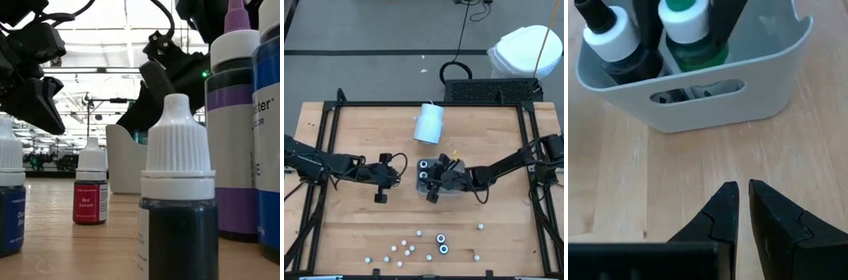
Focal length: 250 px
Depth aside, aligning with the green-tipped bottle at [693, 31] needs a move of 2.2 centimeters left and 6.4 centimeters up.
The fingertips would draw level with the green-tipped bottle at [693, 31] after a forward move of 3.3 centimeters.
